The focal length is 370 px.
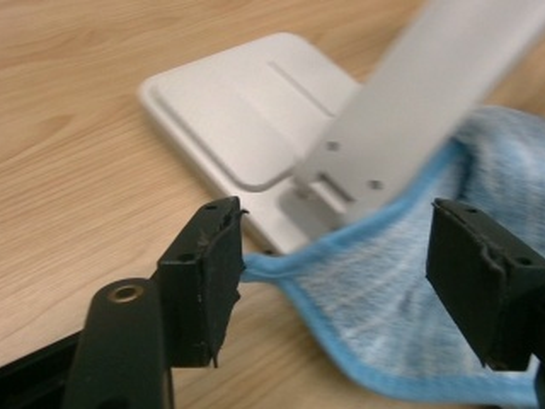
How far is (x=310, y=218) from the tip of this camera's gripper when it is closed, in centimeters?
5.2

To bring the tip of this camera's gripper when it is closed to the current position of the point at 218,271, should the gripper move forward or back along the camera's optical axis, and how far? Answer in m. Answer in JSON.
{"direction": "back", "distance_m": 0.031}

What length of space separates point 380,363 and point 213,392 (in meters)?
0.07

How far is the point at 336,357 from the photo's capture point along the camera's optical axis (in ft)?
0.48

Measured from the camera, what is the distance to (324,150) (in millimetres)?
150

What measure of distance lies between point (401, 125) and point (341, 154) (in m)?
0.03

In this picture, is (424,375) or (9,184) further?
(9,184)

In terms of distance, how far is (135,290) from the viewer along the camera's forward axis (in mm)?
70

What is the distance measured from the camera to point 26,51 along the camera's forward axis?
23.4 centimetres

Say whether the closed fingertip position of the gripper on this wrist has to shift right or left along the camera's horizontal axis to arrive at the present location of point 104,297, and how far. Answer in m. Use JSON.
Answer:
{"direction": "left", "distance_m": 0.048}

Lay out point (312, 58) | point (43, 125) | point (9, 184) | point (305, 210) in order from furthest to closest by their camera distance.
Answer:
1. point (312, 58)
2. point (43, 125)
3. point (9, 184)
4. point (305, 210)

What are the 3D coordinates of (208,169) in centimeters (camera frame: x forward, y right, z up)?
(18.5, -3.1, 1.7)

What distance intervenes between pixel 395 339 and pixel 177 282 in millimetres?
108

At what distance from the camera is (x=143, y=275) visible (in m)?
0.17

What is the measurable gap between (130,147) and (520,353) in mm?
196

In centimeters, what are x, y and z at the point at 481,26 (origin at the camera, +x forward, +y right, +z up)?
(12.1, 7.2, 6.1)

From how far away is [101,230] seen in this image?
180mm

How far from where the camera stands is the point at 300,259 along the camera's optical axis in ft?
0.48

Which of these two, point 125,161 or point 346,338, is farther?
point 125,161

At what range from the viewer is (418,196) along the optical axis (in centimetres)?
14.8

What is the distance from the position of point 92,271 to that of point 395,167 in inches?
5.41

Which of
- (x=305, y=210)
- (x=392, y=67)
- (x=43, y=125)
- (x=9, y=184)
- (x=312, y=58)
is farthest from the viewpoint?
(x=312, y=58)

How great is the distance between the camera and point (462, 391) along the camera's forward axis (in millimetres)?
133

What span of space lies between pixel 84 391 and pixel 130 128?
0.605 ft

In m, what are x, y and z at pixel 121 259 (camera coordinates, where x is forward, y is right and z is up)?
(0.174, -0.068, -0.025)

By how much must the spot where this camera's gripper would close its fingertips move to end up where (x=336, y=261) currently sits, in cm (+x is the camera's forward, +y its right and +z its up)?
(3.3, 0.7, -1.5)
